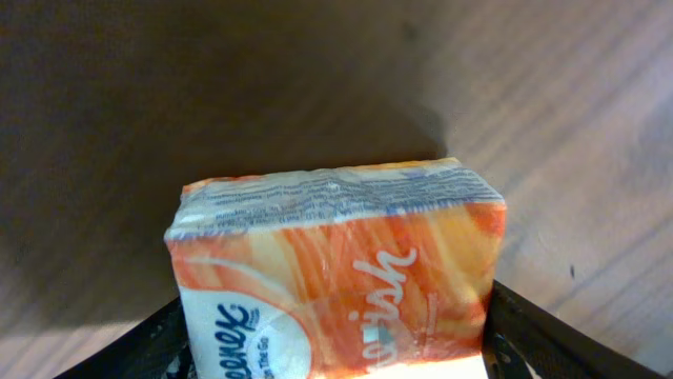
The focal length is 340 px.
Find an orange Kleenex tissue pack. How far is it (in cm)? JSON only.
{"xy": [337, 264], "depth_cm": 7.0}
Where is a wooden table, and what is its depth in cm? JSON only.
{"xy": [589, 126], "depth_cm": 10.9}
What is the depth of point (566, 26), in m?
0.094
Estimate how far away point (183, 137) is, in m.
0.082
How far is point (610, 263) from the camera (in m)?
0.139
